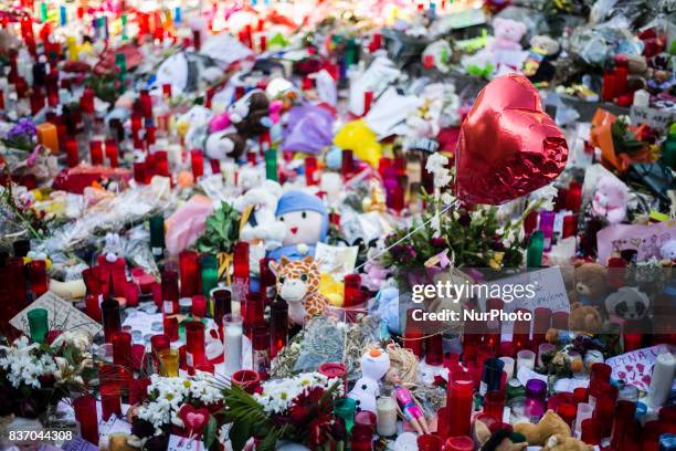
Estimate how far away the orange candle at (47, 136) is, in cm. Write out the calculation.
Edge pixels: (49, 122), (53, 153)
Real span ~ 16.3 cm
Span in the image = sqrt((53 - 49)**2 + (153 - 122)**2) = 31 px
Focal length ~ 790 px
Distance = focal length * real span / span in the image = 790 * 16.3 / 31 = 415.4 cm
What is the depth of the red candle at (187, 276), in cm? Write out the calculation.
Edge pixels: (189, 250), (189, 297)
Real span ~ 16.6 cm
Span in the image = 297 - 250 = 47 px
Distance = focal length * real span / span in the image = 790 * 16.6 / 47 = 279.0 cm
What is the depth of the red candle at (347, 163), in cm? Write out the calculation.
Edge pixels: (348, 149), (347, 177)
Real span ~ 13.2 cm
Span in the image = sqrt((348 - 347)**2 + (177 - 149)**2) = 28 px
Distance = focal length * real span / span in the image = 790 * 13.2 / 28 = 372.4 cm
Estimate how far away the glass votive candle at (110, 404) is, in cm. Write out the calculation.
Edge pixels: (104, 384), (106, 420)
Real span ~ 9.8 cm
Span in the image = sqrt((106 - 104)**2 + (420 - 384)**2) = 36 px
Distance = focal length * real span / span in the image = 790 * 9.8 / 36 = 215.1 cm
